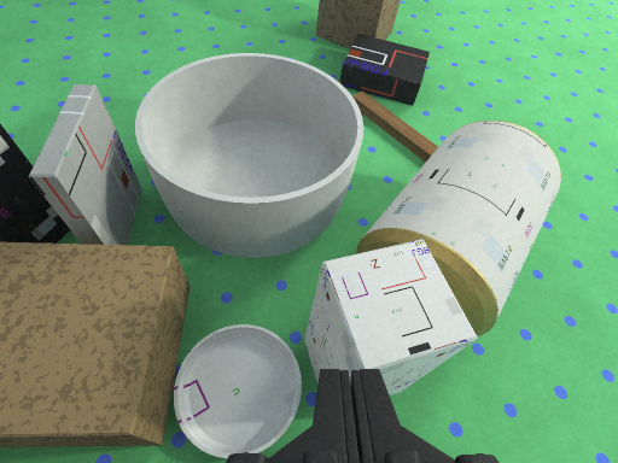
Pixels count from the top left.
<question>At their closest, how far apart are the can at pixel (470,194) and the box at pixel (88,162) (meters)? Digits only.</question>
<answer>0.133</answer>
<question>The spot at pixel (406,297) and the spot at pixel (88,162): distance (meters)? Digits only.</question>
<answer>0.158</answer>
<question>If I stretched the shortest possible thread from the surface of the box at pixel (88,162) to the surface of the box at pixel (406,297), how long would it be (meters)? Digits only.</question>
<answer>0.114</answer>
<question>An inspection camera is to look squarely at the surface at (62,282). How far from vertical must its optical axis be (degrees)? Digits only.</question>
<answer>0</answer>
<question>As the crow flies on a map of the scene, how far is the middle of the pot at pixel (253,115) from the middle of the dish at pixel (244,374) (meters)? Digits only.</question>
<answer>0.138</answer>
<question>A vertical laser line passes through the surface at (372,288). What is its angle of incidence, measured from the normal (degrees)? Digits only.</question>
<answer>0</answer>
